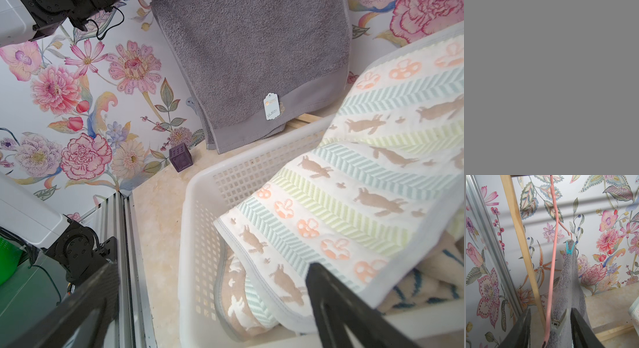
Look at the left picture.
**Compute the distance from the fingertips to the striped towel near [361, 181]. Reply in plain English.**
Estimated at 221 mm.

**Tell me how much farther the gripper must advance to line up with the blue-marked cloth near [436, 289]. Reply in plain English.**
Estimated 44 mm.

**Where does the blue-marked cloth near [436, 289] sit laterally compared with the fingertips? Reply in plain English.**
It comes to 192 mm to the right.

